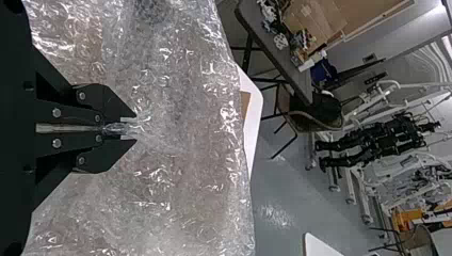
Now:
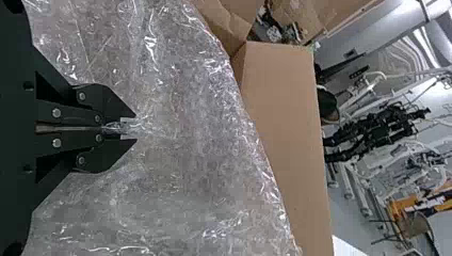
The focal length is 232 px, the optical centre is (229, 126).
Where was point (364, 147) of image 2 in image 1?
[369, 155]
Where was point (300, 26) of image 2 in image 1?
[309, 33]
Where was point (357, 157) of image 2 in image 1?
[362, 164]
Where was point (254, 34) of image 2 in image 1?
[259, 41]
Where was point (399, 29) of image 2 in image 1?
[425, 35]
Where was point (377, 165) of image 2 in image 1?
[386, 174]
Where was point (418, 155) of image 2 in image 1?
[427, 167]
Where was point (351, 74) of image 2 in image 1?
[366, 79]
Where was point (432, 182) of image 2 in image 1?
[441, 197]
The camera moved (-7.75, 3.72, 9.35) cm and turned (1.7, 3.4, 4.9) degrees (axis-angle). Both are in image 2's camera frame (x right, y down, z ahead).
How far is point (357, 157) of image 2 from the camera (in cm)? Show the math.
In image 1: (362, 164)
Lens distortion: small
Without the rotation = (362, 164) rotated by (-1.7, -3.4, -4.9) degrees = (348, 159)
Disparity in x = 348 - 357 = -9 px, too small to triangulate
Estimated depth ≈ 311.2 cm
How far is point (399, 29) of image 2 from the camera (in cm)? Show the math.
In image 1: (425, 35)
Lens distortion: small
Without the rotation = (425, 35) rotated by (-1.7, -3.4, -4.9) degrees = (393, 32)
Disparity in x = 393 - 399 = -6 px, too small to triangulate
Estimated depth ≈ 392.5 cm
